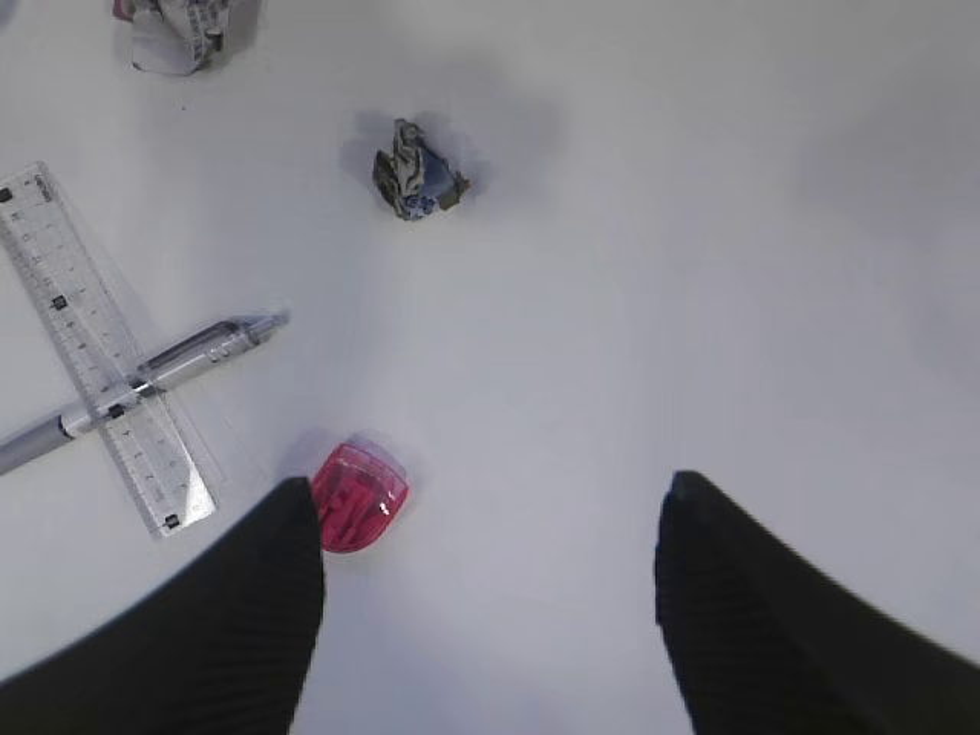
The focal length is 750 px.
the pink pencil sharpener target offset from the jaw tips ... Left: 5 cm, then down: 12 cm, then forward: 16 cm
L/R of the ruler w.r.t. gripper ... Left
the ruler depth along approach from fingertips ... 19 cm
